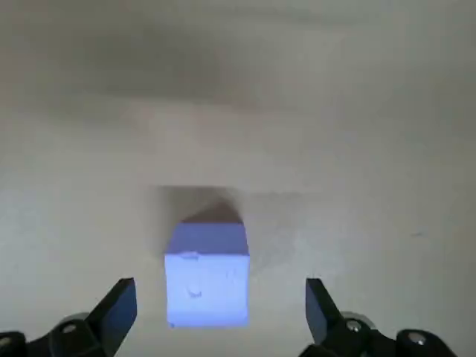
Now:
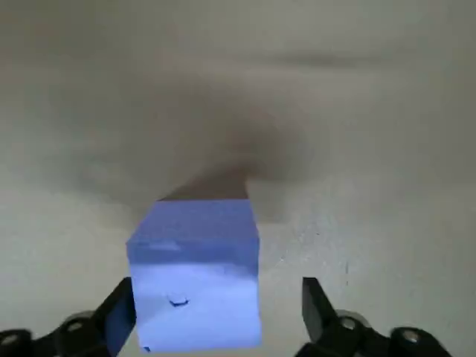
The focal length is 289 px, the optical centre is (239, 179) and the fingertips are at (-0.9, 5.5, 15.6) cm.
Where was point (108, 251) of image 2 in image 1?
[143, 257]
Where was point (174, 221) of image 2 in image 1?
[193, 239]
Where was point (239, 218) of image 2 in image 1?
[236, 238]
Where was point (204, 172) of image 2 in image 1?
[213, 201]
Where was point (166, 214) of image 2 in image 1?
[188, 233]
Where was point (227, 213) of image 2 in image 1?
[228, 234]
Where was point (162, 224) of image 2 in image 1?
[185, 241]
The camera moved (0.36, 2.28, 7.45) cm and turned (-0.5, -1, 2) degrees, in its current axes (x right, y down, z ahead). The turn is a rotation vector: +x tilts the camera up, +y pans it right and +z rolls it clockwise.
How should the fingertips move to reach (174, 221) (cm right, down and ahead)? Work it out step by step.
Match in image 1: (193, 239)
Lens distortion: small
With the camera's turn undone = (193, 239) rotated by (0.5, 1, -2) degrees = (200, 238)
Shift in x = 200 − 174 = 26 px
Pixels from centre = 200 − 239 = -39 px
Depth = (focal length × move right − pixels from centre × move ahead) / shift = (289 × 0.36 − (-39) × 7.45) / 26 = (104.04 − (-290.55)) / 26 = 394.59 / 26 = 15.2 cm
Right of the camera = (x − centre x) × depth / focal length = (174 − 239) × 15.2 / 289 = -3.4 cm
Down from the camera = (y − centre y) × depth / focal length = (221 − 179) × 15.2 / 289 = 2.2 cm
From the fingertips = (right, down, depth) − fingertips = (-3.4, 2.2, 15.2) − (-0.9, 5.5, 15.6) = (-2.5, -3.3, -0.4) cm
Between the fingers? no
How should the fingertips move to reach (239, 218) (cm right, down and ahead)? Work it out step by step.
Match in image 1: (236, 238)
Lens distortion: small
With the camera's turn undone = (236, 238) rotated by (0.5, 1, -2) degrees = (243, 235)
Shift in y = 235 − 218 = 17 px
Pixels from centre = 235 − 179 = 56 px
Depth = (focal length × move down − pixels from centre × move ahead) / shift = (289 × 2.28 − 56 × 7.45) / 17 = (658.92 − 417.2) / 17 = 241.72 / 17 = 14.2 cm
Right of the camera = (x − centre x) × depth / focal length = (239 − 239) × 14.2 / 289 = 0.0 cm
Down from the camera = (y − centre y) × depth / focal length = (218 − 179) × 14.2 / 289 = 1.9 cm
From the fingertips = (right, down, depth) − fingertips = (0.0, 1.9, 14.2) − (-0.9, 5.5, 15.6) = (0.9, -3.6, -1.4) cm
Between the fingers? no
